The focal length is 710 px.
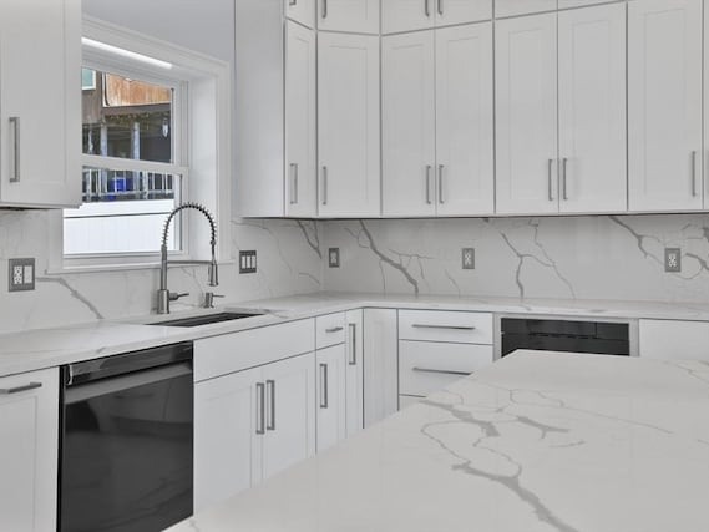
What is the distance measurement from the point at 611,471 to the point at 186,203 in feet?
9.58

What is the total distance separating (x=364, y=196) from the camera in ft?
12.9

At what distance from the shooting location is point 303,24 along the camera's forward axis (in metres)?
3.78

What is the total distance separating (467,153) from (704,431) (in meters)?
2.81

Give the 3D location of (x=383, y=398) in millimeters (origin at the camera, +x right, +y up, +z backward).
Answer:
(151, -694, -3728)

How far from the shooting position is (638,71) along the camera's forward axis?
3360 mm

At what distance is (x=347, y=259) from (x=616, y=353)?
5.97 feet

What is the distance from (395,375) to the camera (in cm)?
369

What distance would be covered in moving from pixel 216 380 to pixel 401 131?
6.08 feet

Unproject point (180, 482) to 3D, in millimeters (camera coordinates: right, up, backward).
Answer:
(-611, -759, -2499)

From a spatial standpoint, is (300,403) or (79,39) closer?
(79,39)

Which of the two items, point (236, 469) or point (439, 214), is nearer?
point (236, 469)

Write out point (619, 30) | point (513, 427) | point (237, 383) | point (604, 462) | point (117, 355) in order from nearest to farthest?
point (604, 462)
point (513, 427)
point (117, 355)
point (237, 383)
point (619, 30)

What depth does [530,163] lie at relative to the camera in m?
3.59

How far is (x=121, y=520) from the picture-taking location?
224 centimetres

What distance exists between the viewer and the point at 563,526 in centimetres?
73

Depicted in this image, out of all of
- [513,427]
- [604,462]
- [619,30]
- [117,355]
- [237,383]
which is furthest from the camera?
[619,30]

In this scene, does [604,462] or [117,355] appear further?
[117,355]

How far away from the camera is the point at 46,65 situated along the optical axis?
231 centimetres

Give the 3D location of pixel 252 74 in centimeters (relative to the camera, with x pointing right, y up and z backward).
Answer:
(-53, 100, -370)

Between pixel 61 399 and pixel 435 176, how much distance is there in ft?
7.69

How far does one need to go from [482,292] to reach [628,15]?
164 centimetres

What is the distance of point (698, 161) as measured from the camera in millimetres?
3238
